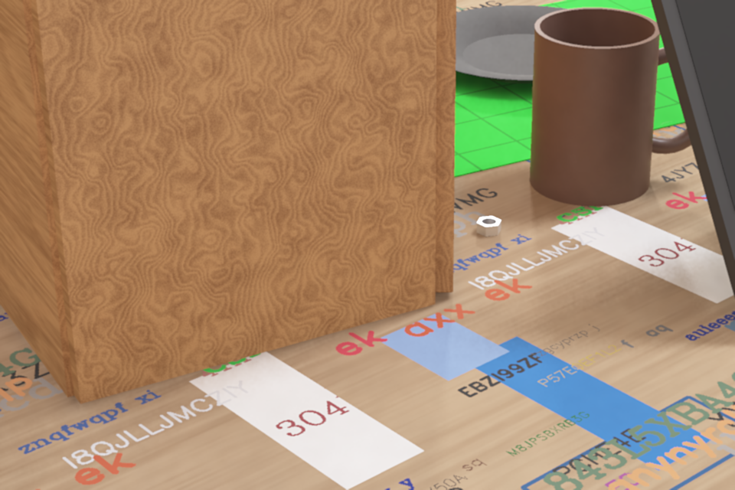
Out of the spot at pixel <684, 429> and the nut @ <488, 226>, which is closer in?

In the comparison between the spot at pixel <684, 429> and the nut @ <488, 226>, the closer to the camera is the spot at pixel <684, 429>.

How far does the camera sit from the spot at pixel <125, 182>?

The camera depth at the spot at pixel <125, 182> is 767 mm.

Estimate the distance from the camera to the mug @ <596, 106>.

Relative to the camera, the mug @ <596, 106> sits at a depth of 968 mm.

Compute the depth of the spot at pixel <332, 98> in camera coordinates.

The range from the camera to the spot at pixel <332, 98> is 804 mm.

